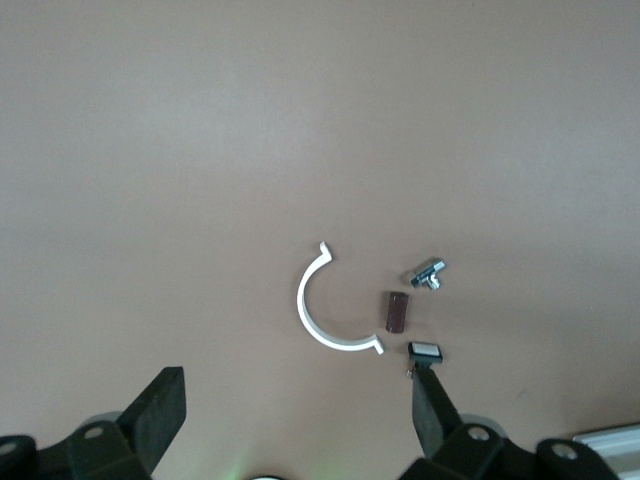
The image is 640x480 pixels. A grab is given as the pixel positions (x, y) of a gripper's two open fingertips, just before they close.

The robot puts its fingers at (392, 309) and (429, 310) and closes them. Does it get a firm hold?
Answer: No

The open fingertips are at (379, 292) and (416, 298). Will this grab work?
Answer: Yes

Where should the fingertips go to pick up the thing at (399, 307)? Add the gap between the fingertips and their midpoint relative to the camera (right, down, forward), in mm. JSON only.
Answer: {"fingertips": [[381, 308], [410, 311]], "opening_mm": 47, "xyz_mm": [117, 106, 621]}

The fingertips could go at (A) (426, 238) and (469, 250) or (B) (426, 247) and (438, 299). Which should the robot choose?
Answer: B

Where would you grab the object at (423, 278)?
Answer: [[420, 261], [439, 290]]

